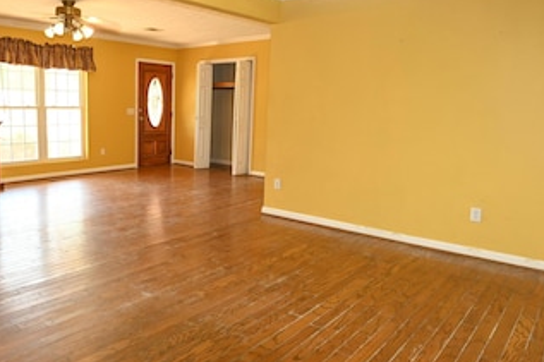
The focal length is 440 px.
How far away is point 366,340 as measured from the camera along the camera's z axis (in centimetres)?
268

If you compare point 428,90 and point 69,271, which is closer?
point 69,271

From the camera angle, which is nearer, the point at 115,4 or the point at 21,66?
the point at 115,4

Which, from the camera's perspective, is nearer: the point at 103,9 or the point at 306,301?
the point at 306,301

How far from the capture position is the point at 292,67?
4922mm

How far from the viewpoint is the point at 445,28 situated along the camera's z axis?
4.15 meters

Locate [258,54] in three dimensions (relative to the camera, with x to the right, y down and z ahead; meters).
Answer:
(-0.32, -2.23, 7.69)

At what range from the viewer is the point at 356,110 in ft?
15.2

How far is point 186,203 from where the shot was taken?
18.4 feet

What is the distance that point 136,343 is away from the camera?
2.32m

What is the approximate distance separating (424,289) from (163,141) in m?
6.36

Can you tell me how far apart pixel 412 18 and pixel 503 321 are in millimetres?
2603

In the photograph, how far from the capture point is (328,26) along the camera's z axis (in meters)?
4.64

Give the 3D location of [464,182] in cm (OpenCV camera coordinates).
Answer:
(158, 0, 426)

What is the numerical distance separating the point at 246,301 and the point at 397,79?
102 inches

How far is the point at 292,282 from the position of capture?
3.40 m

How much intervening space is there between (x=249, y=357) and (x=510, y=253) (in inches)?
108

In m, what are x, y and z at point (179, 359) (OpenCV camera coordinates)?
(-0.50, 0.93, 2.25)

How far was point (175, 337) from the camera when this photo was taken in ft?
8.01

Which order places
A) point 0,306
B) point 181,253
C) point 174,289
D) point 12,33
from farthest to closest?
point 12,33, point 181,253, point 174,289, point 0,306

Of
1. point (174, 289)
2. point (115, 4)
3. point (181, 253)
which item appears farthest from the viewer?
point (115, 4)

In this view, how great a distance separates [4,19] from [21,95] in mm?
1175

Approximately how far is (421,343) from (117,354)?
1.69 m
